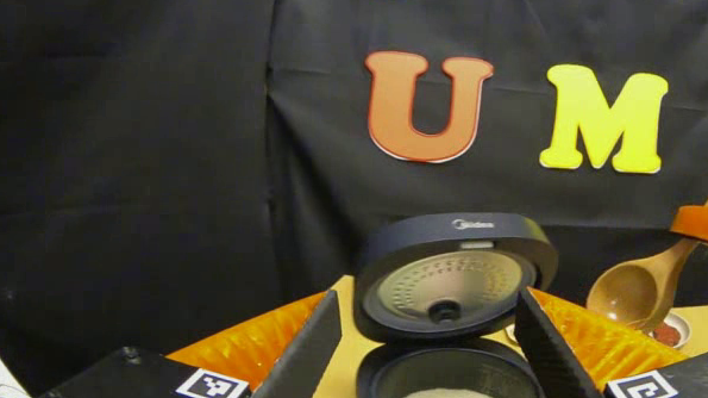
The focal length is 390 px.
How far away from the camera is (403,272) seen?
1.237 ft

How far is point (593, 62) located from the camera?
73.7cm

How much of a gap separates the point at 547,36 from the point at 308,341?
94.5cm

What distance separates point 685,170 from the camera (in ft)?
2.19

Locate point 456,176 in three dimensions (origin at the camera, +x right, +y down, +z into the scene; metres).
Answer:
(0.253, -0.060, 0.917)

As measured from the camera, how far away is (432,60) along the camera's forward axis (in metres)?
0.88

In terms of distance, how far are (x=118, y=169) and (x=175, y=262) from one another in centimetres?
28.4

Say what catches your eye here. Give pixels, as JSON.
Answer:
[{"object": "wooden spoon", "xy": [650, 279]}]

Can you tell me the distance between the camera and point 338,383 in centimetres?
54.5

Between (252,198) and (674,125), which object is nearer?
(674,125)

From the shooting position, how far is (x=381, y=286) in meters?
0.39

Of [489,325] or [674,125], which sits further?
[674,125]

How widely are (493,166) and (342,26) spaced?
580mm

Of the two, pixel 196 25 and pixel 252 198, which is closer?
pixel 196 25

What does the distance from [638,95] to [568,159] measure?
26.4cm

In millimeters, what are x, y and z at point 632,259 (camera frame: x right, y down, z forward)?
(688, 212, 775)

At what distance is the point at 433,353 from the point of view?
0.46 meters

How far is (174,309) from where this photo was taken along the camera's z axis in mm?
849
